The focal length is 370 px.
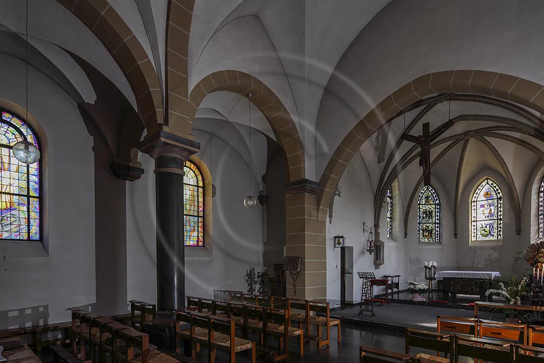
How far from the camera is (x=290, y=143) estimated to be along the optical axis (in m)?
9.09

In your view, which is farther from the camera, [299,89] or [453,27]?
[299,89]

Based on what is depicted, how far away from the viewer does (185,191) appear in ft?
35.5

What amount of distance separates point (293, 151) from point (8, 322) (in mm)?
6689

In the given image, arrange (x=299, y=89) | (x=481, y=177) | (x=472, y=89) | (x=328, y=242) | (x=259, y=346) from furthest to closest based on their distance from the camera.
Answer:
(x=481, y=177), (x=328, y=242), (x=299, y=89), (x=472, y=89), (x=259, y=346)

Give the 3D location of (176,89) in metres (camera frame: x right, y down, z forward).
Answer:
(-1.48, -1.44, 5.79)

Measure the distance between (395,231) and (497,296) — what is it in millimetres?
4365

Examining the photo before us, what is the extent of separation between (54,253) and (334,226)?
7637 mm

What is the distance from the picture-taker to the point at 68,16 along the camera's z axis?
575 centimetres

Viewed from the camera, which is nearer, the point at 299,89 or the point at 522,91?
the point at 522,91

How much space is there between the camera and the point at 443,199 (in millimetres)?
16737

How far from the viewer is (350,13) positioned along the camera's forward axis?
7932 millimetres

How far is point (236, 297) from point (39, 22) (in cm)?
671

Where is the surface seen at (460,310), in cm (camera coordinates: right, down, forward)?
(552, 377, 1094)

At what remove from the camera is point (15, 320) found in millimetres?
6599

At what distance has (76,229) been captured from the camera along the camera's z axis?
7.70 meters

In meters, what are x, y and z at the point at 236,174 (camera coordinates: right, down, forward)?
(-1.15, -0.23, 12.07)

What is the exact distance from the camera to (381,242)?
1373 centimetres

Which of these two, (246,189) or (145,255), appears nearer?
(145,255)

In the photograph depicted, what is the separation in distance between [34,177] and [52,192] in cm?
45

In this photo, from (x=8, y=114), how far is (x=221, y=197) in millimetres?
5889

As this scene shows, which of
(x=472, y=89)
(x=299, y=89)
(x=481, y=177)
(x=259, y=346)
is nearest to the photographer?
(x=259, y=346)

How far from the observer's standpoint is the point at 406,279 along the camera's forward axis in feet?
51.8
